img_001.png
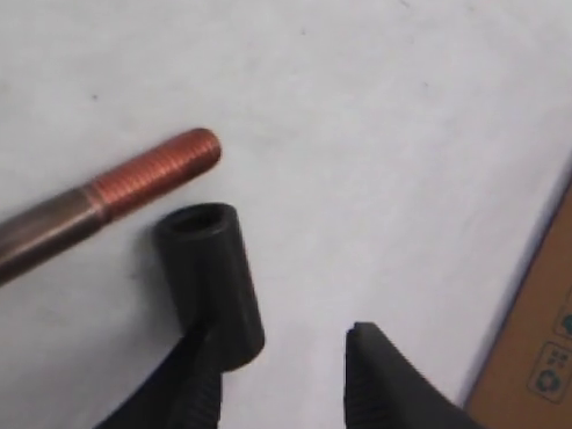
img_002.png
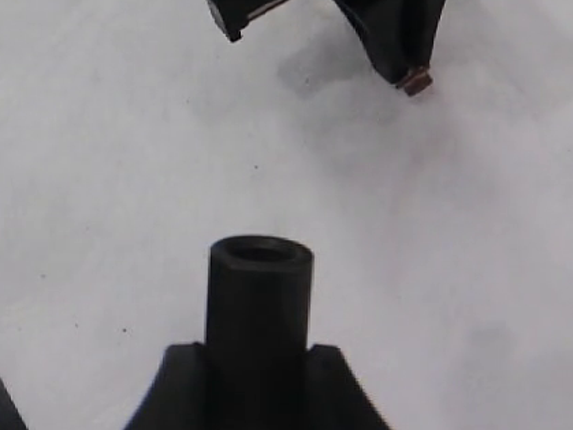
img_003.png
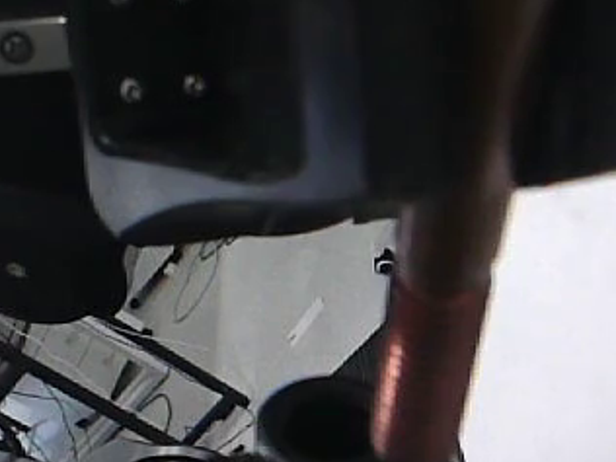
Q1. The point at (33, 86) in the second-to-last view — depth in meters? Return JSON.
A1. {"answer_m": 0.351}

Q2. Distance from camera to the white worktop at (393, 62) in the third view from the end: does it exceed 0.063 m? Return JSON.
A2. {"answer": true}

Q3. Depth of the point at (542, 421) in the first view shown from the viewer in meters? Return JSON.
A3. {"answer_m": 0.201}

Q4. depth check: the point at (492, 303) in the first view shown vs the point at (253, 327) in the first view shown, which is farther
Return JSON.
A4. {"answer": "point at (492, 303) in the first view shown"}

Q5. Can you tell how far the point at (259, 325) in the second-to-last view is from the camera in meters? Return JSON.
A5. {"answer_m": 0.106}

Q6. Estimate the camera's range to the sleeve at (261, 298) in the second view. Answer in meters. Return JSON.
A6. {"answer_m": 0.105}

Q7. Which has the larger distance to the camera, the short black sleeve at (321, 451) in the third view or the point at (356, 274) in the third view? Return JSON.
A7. {"answer": "point at (356, 274) in the third view"}

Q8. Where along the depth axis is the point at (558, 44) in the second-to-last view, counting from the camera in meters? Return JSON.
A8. {"answer_m": 0.373}

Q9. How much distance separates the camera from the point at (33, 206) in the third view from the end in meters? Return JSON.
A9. {"answer_m": 0.105}

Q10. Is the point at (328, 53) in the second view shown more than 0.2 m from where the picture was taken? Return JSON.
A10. {"answer": true}

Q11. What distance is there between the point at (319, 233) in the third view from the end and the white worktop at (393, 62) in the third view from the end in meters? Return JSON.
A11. {"answer_m": 0.051}

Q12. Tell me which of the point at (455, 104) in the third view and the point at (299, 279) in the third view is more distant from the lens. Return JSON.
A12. {"answer": "point at (299, 279) in the third view"}

